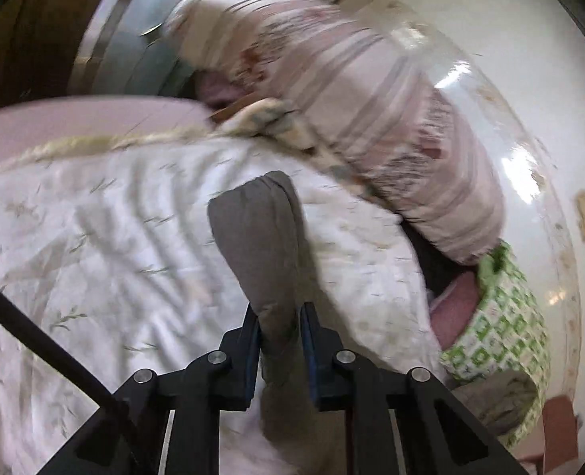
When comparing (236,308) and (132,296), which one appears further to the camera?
(236,308)

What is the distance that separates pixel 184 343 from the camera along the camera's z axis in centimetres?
13.3

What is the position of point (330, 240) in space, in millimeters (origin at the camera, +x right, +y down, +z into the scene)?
(53, 4, 340)

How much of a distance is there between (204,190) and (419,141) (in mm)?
330

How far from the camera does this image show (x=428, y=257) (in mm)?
481

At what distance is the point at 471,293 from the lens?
45.8cm

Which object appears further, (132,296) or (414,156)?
(414,156)

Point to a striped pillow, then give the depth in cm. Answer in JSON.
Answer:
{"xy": [384, 138], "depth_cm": 34.3}

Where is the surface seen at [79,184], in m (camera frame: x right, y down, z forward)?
(-0.144, -0.038, 0.117)

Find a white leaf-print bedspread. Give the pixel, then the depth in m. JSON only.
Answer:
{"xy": [84, 259], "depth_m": 0.105}

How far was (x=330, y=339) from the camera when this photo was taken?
87 millimetres

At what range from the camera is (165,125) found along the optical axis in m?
0.231

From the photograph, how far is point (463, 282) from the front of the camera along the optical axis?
0.504 meters

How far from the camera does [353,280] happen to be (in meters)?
0.337

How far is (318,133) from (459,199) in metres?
0.270

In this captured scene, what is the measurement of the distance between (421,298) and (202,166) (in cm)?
44.3

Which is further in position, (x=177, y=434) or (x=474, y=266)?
(x=474, y=266)

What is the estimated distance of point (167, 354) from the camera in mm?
121

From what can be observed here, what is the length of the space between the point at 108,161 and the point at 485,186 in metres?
0.596
